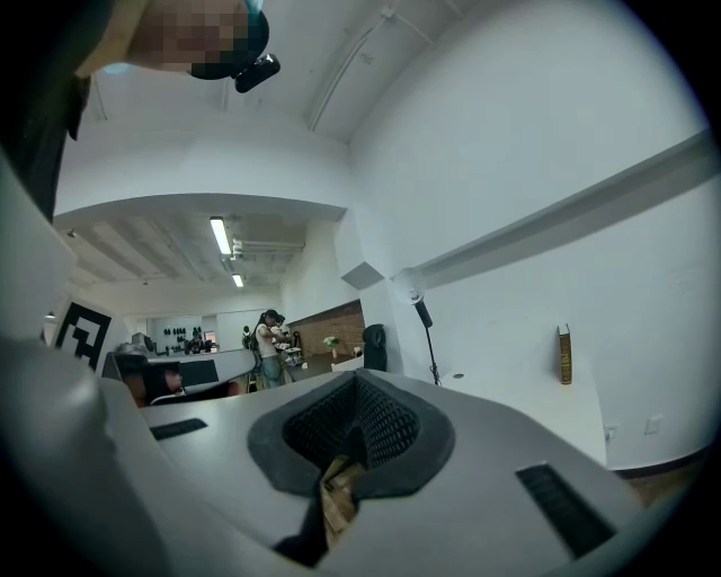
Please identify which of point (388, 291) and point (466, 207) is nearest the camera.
Point (466, 207)
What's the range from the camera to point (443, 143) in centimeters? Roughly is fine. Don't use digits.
Seventy-five centimetres
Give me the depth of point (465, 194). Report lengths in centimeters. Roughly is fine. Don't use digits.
Seventy-one centimetres
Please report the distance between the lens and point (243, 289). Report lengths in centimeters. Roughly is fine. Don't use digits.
Five hundred sixty-three centimetres
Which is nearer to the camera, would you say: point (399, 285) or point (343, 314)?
Point (399, 285)
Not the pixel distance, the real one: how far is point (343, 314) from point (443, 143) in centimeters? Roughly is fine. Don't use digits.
Two hundred nine centimetres
